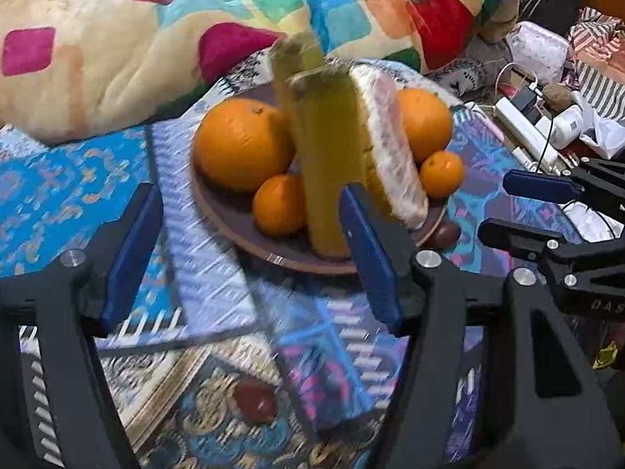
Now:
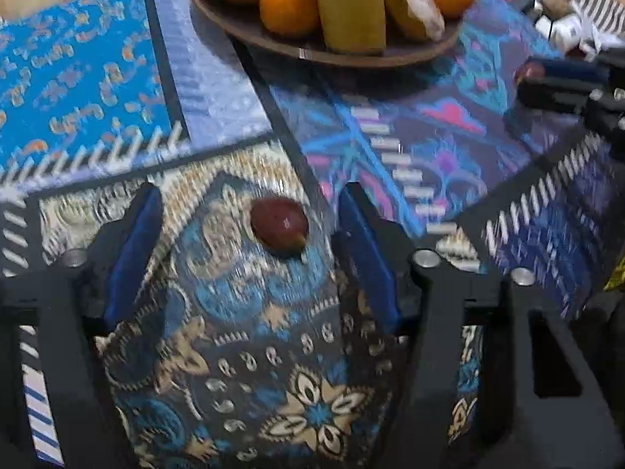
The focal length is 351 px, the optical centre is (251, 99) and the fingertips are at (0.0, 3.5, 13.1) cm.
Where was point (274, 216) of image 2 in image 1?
[251, 399]
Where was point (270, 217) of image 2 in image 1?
[249, 398]
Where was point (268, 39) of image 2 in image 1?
[258, 235]
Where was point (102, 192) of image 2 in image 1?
[112, 361]
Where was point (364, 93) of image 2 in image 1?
[343, 285]
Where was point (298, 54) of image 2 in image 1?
[283, 260]
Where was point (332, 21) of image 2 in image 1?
[317, 229]
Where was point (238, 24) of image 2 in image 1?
[232, 215]
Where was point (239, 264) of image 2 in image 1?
[223, 425]
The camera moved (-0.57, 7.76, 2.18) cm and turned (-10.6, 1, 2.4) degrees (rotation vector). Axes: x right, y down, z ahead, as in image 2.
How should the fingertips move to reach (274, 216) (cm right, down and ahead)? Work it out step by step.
Match in image 1: (251, 399)
Lens distortion: too large to triangulate
Depth by eye ≈ 12.8 cm
Right of the camera = (x − centre x) × depth / focal length = (274 − 251) × 12.8 / 351 = 0.8 cm
Down from the camera = (y − centre y) × depth / focal length = (216 − 99) × 12.8 / 351 = 4.3 cm
Offset = (right, down, depth) − fingertips = (0.8, 4.3, 12.8) − (0.0, 3.5, 13.1) = (0.8, 0.8, -0.3) cm
Would closing now pinch that exact spot? yes
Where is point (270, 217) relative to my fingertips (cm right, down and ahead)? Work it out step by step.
Match in image 1: (249, 398)
Lens distortion: too large to triangulate
Depth by eye ≈ 12.8 cm
Right of the camera ≈ 0.7 cm
Down from the camera ≈ 4.5 cm
Offset = (right, down, depth) − fingertips = (0.7, 4.5, 12.8) − (0.0, 3.5, 13.1) = (0.7, 1.0, -0.3) cm
Would closing now pinch that exact spot? yes
